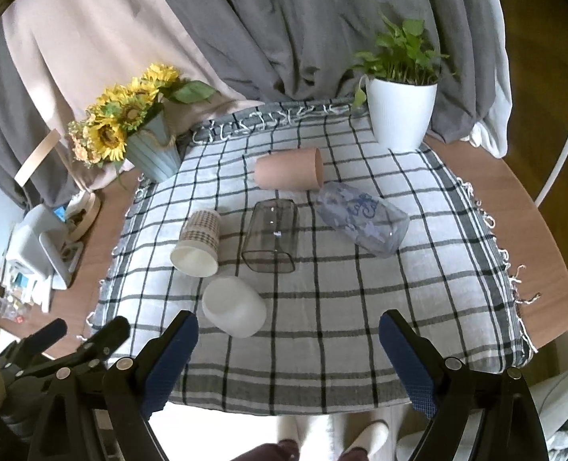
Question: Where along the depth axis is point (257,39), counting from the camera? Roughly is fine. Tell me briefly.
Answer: Maybe 16 in.

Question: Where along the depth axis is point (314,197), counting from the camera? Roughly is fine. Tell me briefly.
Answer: Maybe 16 in.

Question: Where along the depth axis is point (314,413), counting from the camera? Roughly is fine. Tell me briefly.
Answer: Maybe 9 in.

